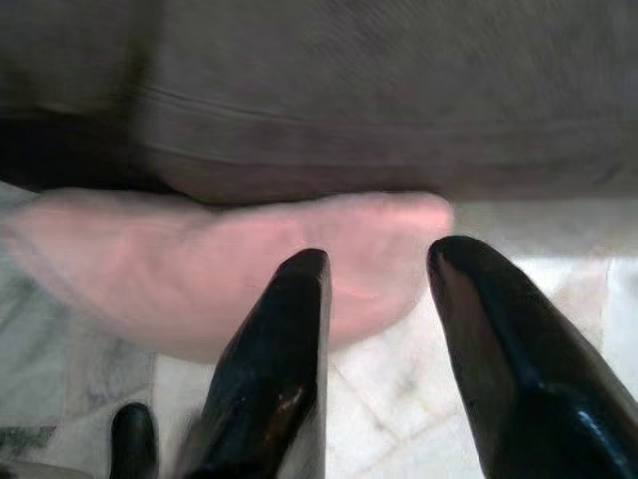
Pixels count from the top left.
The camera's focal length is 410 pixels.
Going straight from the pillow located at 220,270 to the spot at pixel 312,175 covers 12 cm.
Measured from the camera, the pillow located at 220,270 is 35 cm away.
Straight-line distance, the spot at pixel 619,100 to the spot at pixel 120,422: 71 cm.
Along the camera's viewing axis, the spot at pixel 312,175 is 32 cm out.
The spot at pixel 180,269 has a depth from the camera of 36 cm.
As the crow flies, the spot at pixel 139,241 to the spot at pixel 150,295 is 5 cm.
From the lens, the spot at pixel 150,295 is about 36 cm away.
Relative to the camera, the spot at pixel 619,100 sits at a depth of 27 cm.
